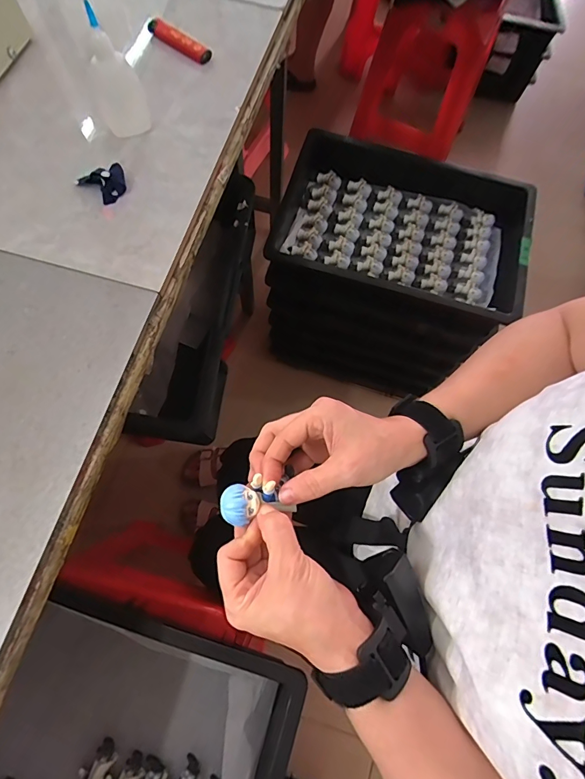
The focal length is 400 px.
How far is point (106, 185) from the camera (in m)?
0.369
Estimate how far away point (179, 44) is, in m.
0.442
